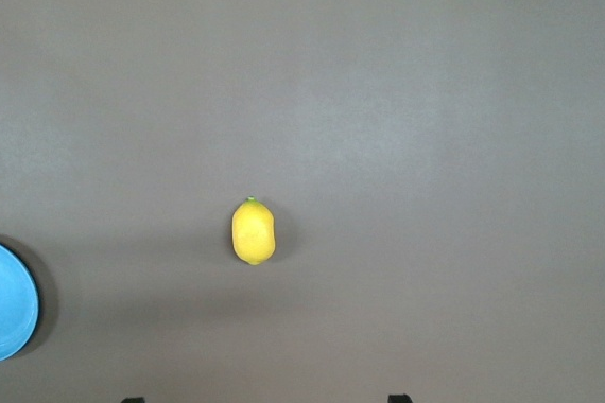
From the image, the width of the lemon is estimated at 54 millimetres.
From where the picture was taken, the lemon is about 543 millimetres away.
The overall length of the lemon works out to 91 millimetres.
